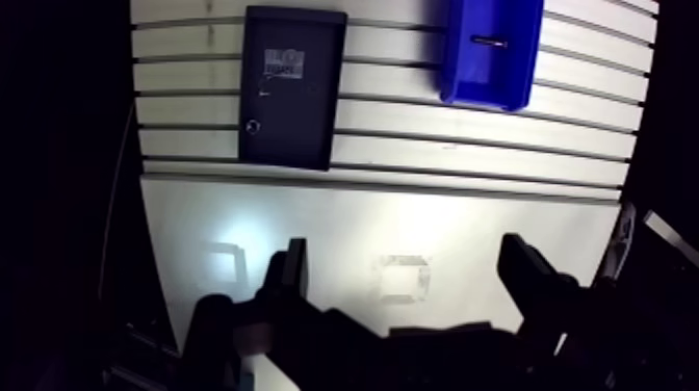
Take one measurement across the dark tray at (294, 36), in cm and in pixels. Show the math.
Physical size ~ 12.7 cm
Edges: (241, 83), (337, 91)
Size in pixels = sqrt((337 - 241)**2 + (91 - 83)**2) = 96 px
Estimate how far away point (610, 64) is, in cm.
47.8
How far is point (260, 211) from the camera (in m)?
0.582
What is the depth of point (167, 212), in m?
0.587
